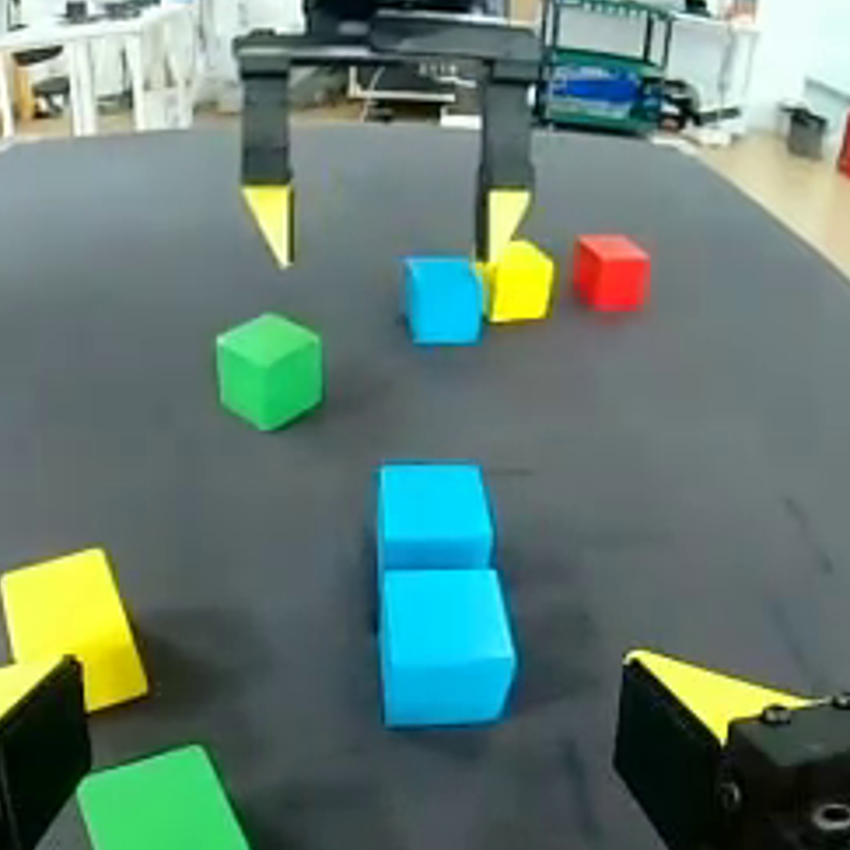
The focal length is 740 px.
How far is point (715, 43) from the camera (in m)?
3.900
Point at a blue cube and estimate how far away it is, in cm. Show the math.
Position in the image: (445, 638)
Opposite edges: (383, 648), (512, 648)
Apparent size = 512 - 383 = 129 px
Actual size ≈ 3.1 cm
Distance = focal length × actual size / apparent size = 740 × 3.1 / 129 = 17.8 cm
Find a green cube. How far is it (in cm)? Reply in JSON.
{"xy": [166, 834], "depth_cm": 12.3}
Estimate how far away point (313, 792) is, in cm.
16.2
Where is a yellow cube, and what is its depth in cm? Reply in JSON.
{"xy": [64, 613], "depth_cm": 16.5}
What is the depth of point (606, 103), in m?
3.833
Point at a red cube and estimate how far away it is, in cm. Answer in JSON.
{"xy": [610, 264], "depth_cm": 36.0}
